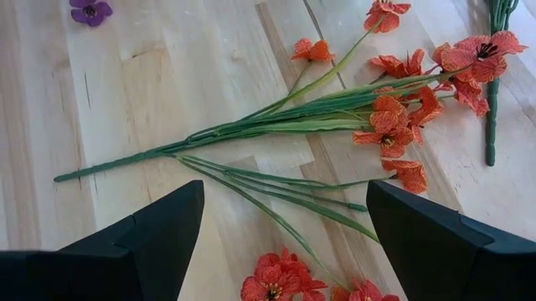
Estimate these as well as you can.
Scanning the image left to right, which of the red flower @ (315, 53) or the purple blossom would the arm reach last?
the red flower
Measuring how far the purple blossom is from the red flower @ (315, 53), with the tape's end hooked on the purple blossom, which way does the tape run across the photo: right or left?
right
